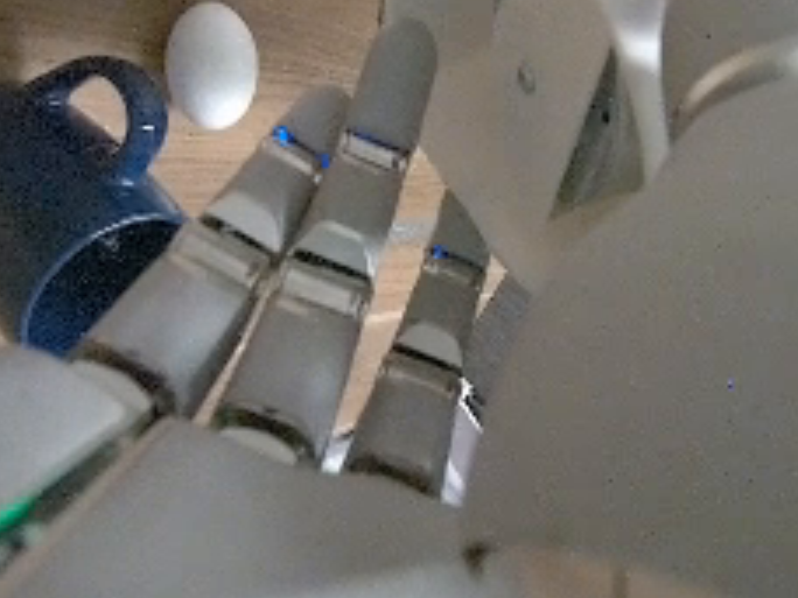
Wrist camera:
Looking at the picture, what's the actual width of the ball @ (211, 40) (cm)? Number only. 4.3
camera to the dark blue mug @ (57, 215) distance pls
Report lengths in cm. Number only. 28.9
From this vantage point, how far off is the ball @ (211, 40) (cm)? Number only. 37.6
